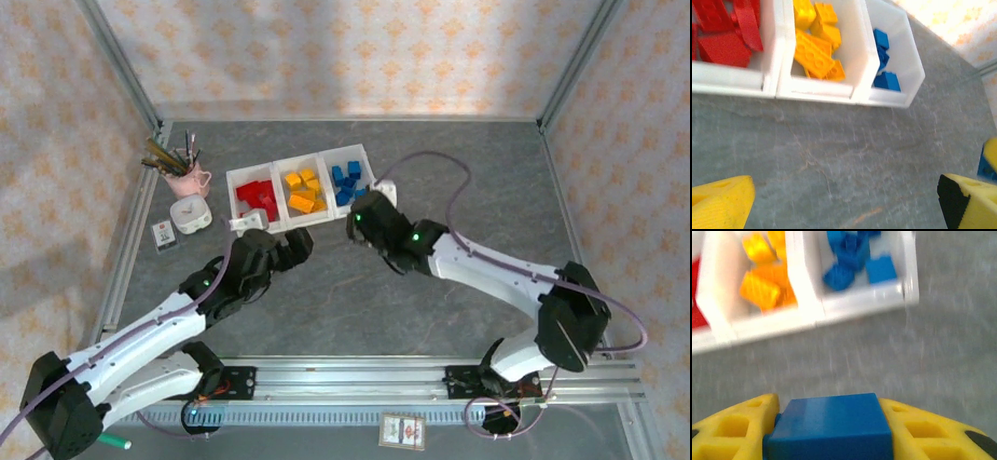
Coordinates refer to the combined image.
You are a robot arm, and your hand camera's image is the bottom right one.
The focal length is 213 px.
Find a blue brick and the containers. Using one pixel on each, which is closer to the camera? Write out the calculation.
Blue brick: pixel (828, 417), depth ≈ 7.3 cm
Containers: pixel (860, 300), depth ≈ 23.6 cm
Depths: 7.3 < 23.6
Answer: blue brick
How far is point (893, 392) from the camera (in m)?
0.232
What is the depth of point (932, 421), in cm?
6.8
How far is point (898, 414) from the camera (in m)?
0.073
